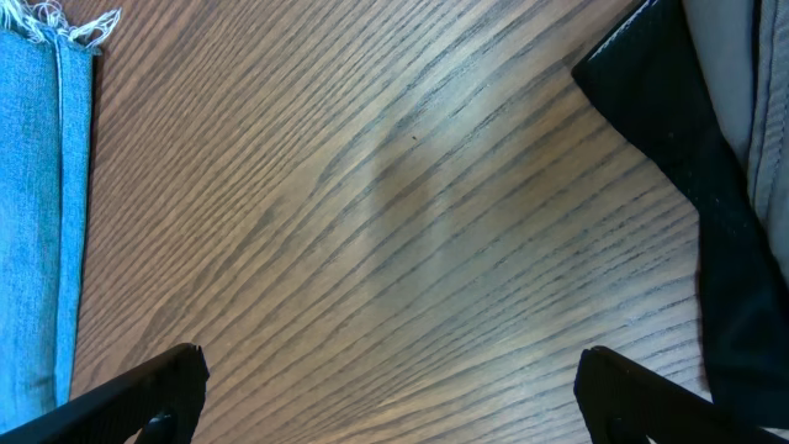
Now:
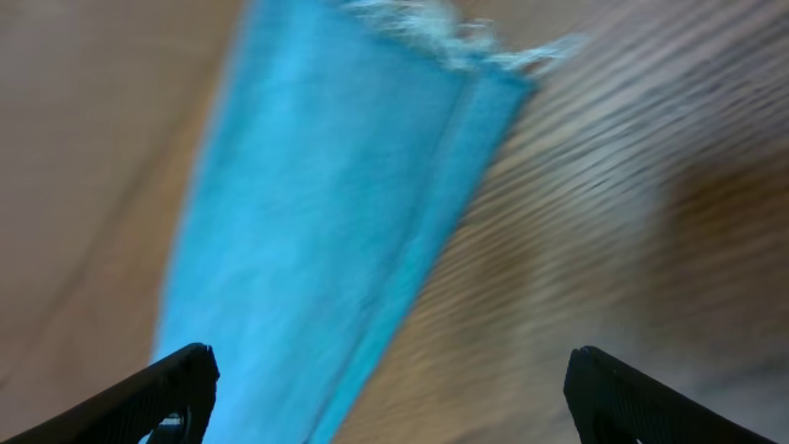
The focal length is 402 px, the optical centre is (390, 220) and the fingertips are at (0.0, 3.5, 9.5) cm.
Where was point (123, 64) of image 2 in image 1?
out of view
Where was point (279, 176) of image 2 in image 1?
out of view
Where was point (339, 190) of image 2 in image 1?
out of view
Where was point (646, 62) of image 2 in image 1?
[156, 29]
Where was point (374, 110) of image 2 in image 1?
out of view
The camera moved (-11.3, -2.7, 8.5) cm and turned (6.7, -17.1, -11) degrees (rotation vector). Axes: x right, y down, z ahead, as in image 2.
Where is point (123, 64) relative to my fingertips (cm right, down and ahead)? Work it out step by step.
Same point in image 1: out of view, so can't triangulate
Estimated depth ≈ 24.0 cm
Right of the camera ≈ -16.2 cm
Down from the camera ≈ -9.4 cm
Offset = (right, down, depth) - fingertips = (-16.2, -9.4, 24.0) - (0.0, 3.5, 9.5) = (-16.2, -12.9, 14.5) cm
Would closing now pinch that exact spot? no
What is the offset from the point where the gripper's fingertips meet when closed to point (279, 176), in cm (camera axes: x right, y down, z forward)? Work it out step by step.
Same point in image 1: out of view, so can't triangulate
Estimated depth ≈ 22.4 cm
Right of the camera = (x - centre x) × depth / focal length = (279 - 390) × 22.4 / 402 = -6.2 cm
Down from the camera = (y - centre y) × depth / focal length = (176 - 220) × 22.4 / 402 = -2.5 cm
Offset = (right, down, depth) - fingertips = (-6.2, -2.5, 22.4) - (0.0, 3.5, 9.5) = (-6.2, -6.0, 12.9) cm
Would closing now pinch that exact spot? no
